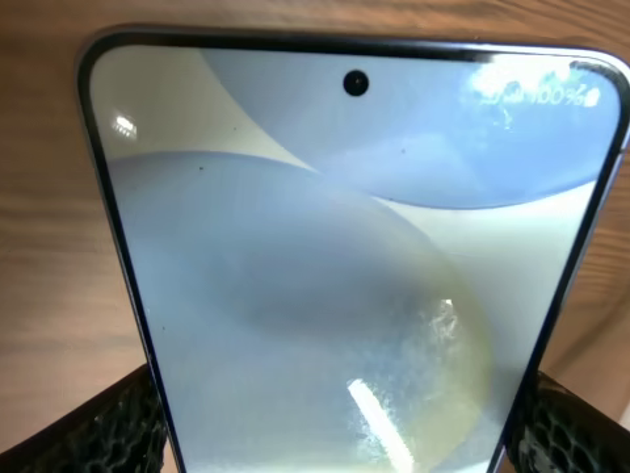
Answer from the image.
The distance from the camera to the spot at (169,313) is 7.9cm.
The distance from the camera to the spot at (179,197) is 6.7cm.
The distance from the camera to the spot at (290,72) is 5.7cm.
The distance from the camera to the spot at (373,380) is 8.4cm.
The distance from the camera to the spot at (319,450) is 9.6cm.
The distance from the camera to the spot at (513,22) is 21.7cm.
